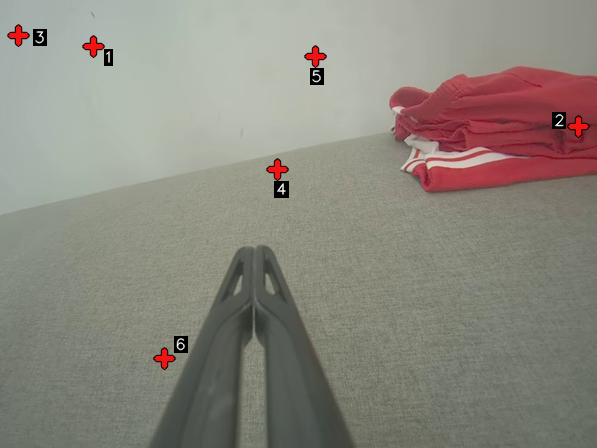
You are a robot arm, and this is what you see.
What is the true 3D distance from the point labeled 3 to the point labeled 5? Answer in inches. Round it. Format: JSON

{"estimate_in": 21}

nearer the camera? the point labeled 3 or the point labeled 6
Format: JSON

{"estimate": "point labeled 6"}

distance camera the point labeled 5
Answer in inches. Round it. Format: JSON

{"estimate_in": 21}

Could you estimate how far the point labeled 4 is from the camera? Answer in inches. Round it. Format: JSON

{"estimate_in": 15}

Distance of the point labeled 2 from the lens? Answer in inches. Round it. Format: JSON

{"estimate_in": 11}

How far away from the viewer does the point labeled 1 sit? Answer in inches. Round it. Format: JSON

{"estimate_in": 20}

